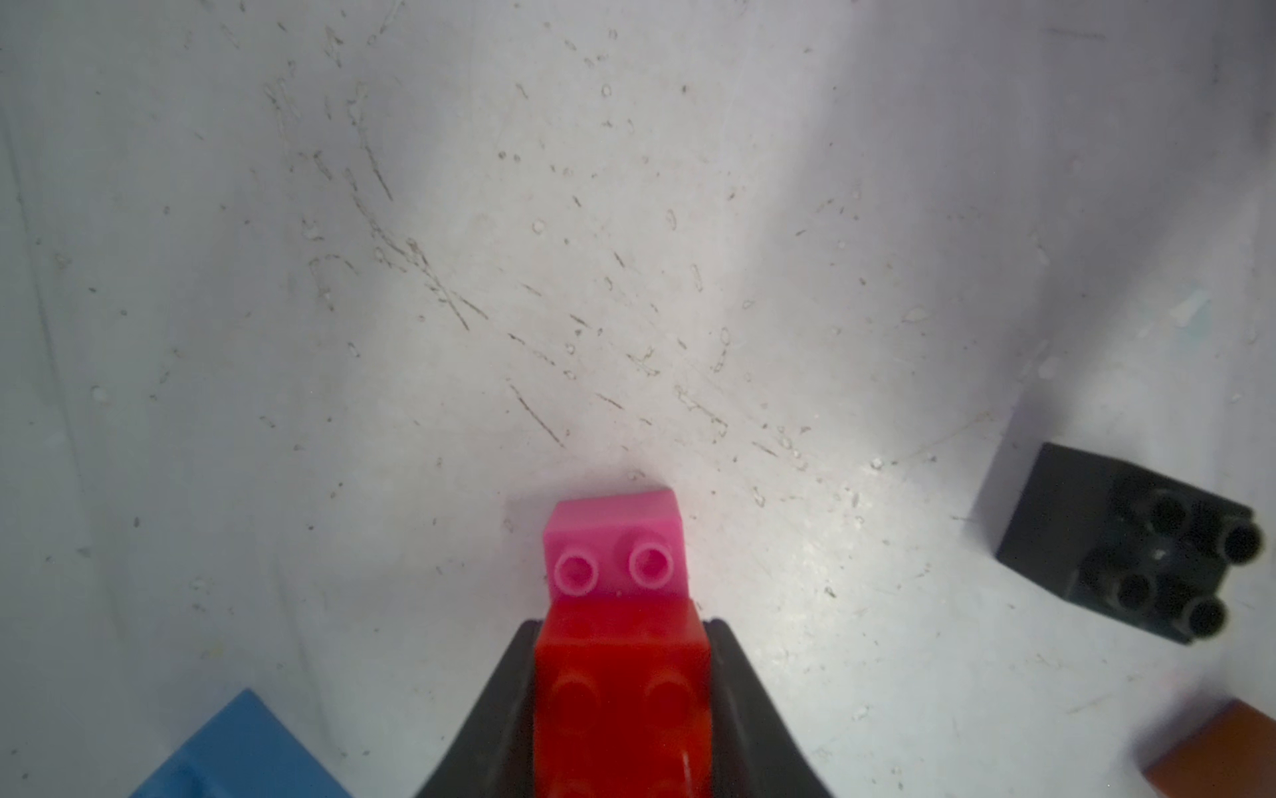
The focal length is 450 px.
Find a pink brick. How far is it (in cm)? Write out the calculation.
Position in the image: (613, 538)
Edge pixels: (545, 556), (683, 542)
Apparent size = sqrt((683 - 545)**2 + (556 - 542)**2) = 139 px
Physical size ~ 3.0 cm
Distance = focal length * physical size / apparent size = 450 * 3.0 / 139 = 9.7 cm
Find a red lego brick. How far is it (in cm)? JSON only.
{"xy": [622, 729], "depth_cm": 7.5}
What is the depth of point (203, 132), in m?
0.112
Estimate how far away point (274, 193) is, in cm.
11.3
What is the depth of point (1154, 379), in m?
0.113
